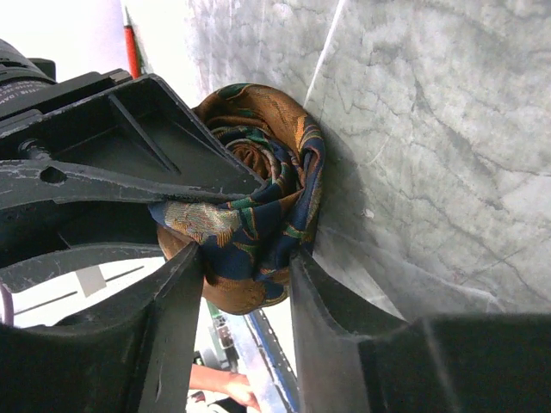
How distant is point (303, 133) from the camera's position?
0.134 m

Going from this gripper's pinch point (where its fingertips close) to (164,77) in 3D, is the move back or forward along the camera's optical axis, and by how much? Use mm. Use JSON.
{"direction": "forward", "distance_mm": 342}

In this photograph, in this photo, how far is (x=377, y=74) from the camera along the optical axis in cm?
9.8

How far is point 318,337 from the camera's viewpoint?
74 mm

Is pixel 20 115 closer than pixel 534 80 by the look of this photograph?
No

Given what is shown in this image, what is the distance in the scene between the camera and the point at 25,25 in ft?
2.194

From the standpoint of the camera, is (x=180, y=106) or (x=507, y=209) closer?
(x=507, y=209)

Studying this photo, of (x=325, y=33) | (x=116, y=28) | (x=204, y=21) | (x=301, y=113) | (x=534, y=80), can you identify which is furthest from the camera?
(x=116, y=28)

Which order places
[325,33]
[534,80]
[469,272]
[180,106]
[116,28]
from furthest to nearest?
1. [116,28]
2. [180,106]
3. [325,33]
4. [469,272]
5. [534,80]

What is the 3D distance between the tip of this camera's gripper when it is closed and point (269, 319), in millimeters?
234

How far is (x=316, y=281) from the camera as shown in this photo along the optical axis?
101mm

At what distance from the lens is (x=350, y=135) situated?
121 mm

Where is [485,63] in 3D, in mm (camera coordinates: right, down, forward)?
(39, -26, 70)

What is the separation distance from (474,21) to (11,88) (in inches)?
7.71

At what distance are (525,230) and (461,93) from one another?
0.098ft

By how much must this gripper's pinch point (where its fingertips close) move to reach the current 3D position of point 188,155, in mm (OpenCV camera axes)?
(-24, -39, 6)

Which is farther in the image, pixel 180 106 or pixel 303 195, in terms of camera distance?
pixel 180 106

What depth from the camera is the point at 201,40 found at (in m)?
0.250

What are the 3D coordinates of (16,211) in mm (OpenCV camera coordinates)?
(-114, 2, 159)

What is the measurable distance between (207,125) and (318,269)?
93 mm

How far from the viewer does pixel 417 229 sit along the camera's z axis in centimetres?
10.5

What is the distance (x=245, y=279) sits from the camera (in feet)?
0.468

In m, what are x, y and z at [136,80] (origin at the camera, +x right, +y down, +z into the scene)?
(-0.062, -0.056, 0.163)

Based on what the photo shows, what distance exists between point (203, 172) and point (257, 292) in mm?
53

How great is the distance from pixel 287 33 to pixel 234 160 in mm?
52

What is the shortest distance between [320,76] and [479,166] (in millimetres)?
64

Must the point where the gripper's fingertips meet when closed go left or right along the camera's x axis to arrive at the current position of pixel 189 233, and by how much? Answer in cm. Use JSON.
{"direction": "left", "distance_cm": 2.0}
